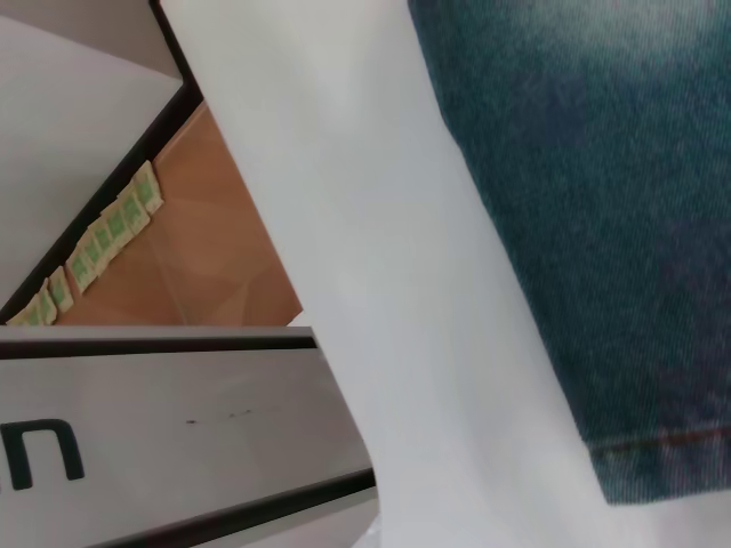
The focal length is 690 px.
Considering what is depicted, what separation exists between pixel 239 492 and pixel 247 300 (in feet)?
2.896

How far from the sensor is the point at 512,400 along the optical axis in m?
0.224

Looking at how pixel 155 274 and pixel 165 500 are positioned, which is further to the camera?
pixel 155 274

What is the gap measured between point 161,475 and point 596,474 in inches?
13.18

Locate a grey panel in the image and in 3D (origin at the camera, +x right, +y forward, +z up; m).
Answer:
(173, 433), at (-0.140, 0.486, -0.110)

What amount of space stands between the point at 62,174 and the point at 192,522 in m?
1.236

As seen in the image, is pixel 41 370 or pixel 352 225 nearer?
pixel 352 225

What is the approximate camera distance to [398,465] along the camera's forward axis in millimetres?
249

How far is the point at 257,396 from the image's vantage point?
0.573 meters

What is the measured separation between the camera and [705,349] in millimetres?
191

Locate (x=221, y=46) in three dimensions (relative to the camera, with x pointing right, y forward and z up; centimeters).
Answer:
(-6.9, 31.5, 10.4)

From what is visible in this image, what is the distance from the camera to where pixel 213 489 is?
47.8cm

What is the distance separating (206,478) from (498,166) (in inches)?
13.53

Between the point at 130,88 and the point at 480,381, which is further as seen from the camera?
the point at 130,88

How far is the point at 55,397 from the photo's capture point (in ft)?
1.467

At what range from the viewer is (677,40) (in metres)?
0.203

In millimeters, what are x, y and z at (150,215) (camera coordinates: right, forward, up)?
(-493, 1536, 134)

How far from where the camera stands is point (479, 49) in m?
0.235
